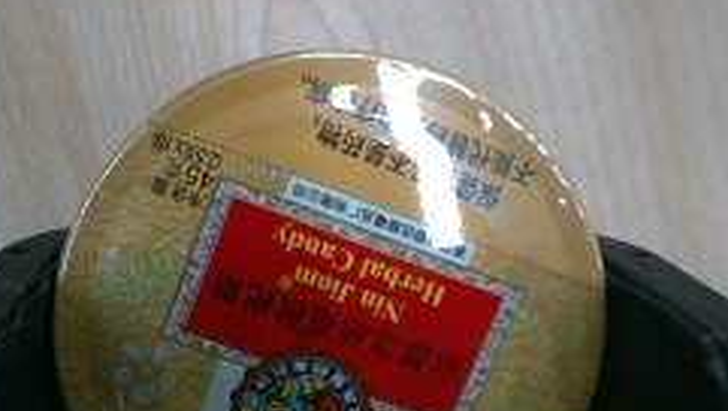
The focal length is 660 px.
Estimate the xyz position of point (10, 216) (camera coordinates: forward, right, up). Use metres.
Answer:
(0.131, -0.076, -0.002)

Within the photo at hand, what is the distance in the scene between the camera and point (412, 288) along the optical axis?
0.268ft

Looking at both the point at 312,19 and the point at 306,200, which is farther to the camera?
the point at 312,19

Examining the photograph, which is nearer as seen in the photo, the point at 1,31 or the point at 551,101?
the point at 1,31

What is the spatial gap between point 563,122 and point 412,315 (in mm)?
89

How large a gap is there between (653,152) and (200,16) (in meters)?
0.106

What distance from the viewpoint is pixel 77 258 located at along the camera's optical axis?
0.249ft

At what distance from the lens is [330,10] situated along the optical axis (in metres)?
0.144

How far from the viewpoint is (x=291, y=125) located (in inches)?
3.08

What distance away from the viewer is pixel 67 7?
0.434ft

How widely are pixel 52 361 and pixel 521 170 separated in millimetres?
64

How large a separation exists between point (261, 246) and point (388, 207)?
0.016m

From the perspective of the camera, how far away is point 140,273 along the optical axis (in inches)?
3.01

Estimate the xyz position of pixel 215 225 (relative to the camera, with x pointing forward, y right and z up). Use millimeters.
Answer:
(77, -18, -2)

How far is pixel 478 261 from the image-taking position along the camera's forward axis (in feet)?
0.273

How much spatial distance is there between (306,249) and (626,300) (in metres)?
0.040

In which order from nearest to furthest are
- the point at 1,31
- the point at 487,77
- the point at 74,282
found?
the point at 74,282 → the point at 1,31 → the point at 487,77

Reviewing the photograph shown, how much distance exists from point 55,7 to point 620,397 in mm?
125

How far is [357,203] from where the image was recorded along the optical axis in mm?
80

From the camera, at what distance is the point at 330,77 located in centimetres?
7.9

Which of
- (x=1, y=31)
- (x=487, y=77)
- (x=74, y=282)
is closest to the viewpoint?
(x=74, y=282)

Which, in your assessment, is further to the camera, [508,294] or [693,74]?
[693,74]

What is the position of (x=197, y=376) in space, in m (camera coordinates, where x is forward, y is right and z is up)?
(0.078, -0.021, -0.021)
